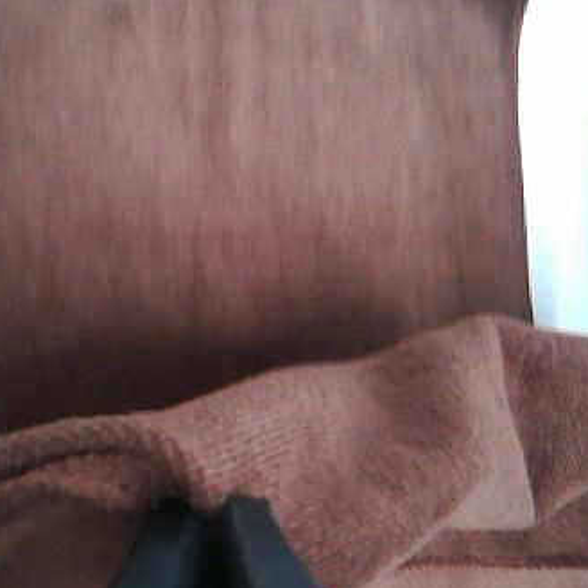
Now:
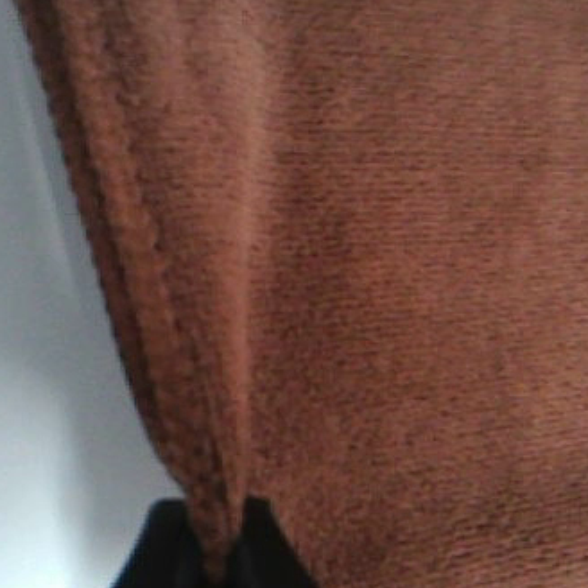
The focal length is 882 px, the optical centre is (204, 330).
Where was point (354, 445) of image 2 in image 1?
out of view
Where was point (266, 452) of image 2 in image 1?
out of view
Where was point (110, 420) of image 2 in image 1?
out of view
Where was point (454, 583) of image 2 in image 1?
out of view
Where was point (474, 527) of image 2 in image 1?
out of view
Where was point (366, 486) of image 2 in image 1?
out of view
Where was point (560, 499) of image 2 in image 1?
out of view
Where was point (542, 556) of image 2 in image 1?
out of view
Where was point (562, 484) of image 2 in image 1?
out of view
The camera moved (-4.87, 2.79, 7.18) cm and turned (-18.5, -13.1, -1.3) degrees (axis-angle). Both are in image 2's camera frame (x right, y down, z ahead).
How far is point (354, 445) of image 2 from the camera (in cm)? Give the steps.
Same point in image 1: out of view, so can't triangulate
Depth by eye ≈ 15.2 cm
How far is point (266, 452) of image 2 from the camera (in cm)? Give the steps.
Same point in image 1: out of view, so can't triangulate
Depth by eye ≈ 14.4 cm
